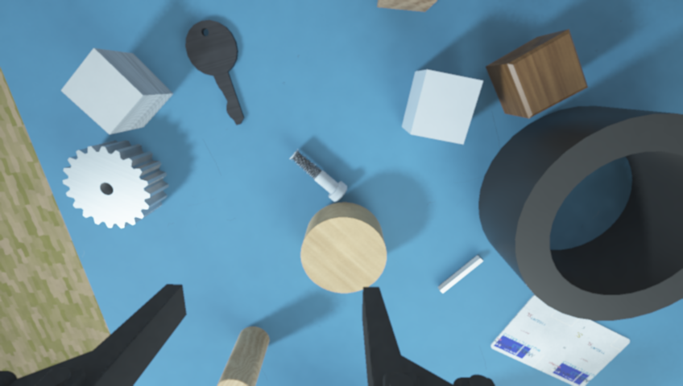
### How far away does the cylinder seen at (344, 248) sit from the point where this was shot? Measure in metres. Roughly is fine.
About 0.19 metres.

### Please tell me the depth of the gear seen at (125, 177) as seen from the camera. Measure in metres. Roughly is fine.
0.18 metres.

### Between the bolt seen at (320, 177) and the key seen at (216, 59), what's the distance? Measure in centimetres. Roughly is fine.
Just about 9 centimetres.

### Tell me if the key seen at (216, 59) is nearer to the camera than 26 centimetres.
yes

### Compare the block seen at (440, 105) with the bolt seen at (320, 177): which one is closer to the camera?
Going with the block.

